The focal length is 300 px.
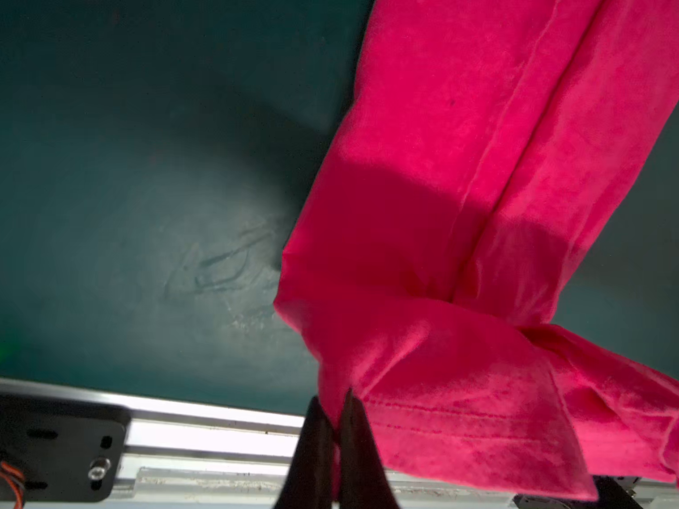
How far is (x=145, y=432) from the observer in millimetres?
212

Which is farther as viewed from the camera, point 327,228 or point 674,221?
point 674,221

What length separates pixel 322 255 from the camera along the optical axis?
18.9 centimetres

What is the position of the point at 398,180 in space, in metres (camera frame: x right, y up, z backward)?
(0.037, 0.044, -0.189)

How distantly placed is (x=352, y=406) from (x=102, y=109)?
6.90 inches

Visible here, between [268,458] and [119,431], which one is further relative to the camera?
[268,458]

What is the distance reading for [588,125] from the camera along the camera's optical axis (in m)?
0.21

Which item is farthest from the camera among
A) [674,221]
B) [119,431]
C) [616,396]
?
[674,221]

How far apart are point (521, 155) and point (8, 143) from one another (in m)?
0.29

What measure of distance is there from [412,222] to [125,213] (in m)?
0.17

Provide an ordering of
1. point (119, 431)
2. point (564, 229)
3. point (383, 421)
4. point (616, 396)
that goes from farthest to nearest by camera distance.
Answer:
point (564, 229), point (119, 431), point (616, 396), point (383, 421)

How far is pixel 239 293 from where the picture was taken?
0.20 metres

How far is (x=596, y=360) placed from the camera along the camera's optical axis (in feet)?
0.61

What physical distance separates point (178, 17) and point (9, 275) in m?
0.16

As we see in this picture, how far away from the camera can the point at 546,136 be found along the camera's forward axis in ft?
0.66

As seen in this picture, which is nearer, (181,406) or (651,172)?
(181,406)

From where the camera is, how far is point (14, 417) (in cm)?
17.9

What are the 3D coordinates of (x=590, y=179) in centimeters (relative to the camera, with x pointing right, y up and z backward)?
(18.6, 5.2, -22.3)

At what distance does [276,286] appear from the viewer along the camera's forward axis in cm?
20.1

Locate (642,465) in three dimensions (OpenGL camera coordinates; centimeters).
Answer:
(19.2, -12.5, -19.4)

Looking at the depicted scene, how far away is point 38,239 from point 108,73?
92mm

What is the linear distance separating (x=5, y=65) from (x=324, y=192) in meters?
0.16

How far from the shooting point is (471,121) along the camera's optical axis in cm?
18.8
